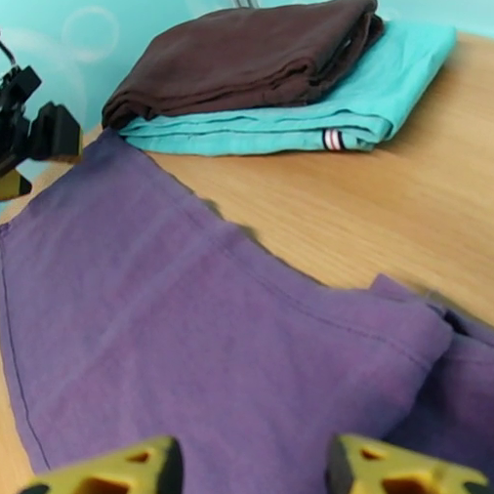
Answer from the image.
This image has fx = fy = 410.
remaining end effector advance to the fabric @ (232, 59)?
0.385 m.
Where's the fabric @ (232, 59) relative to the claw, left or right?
Left.
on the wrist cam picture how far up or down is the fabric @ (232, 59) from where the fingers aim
Up: 0.080 m.
